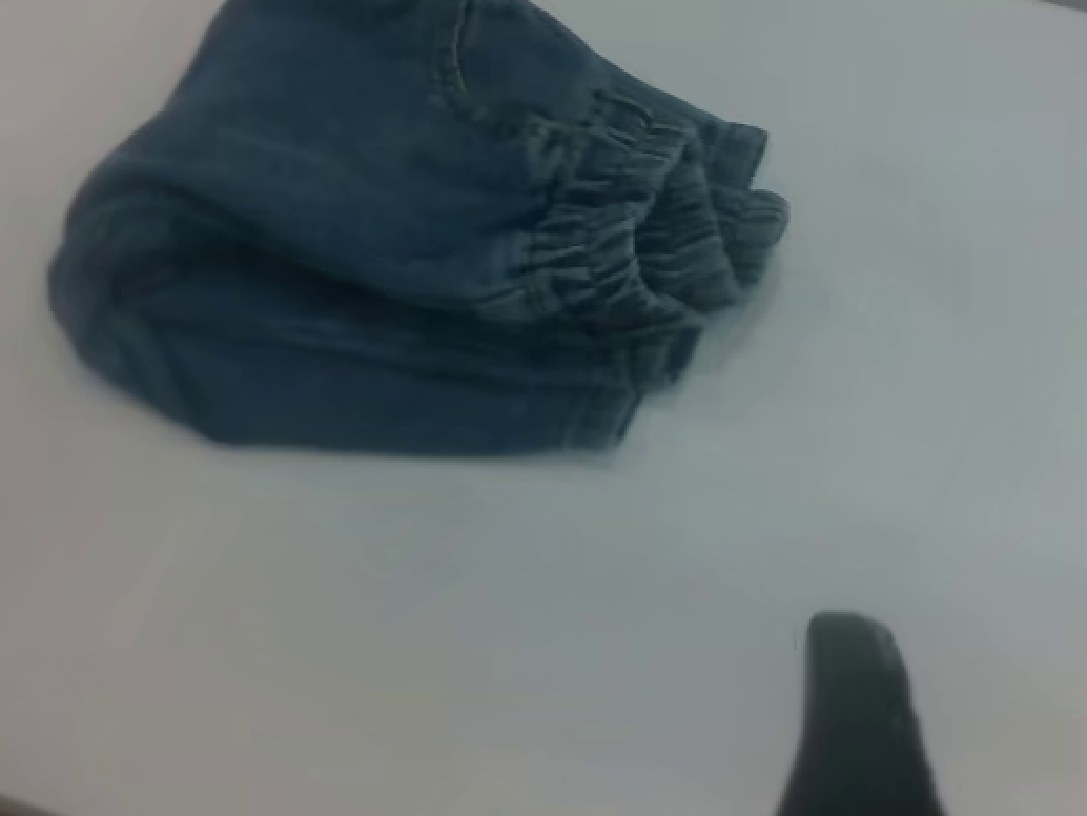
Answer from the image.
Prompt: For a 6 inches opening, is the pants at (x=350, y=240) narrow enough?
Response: No.

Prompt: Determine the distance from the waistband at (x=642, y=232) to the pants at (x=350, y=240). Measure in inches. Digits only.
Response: 4.3

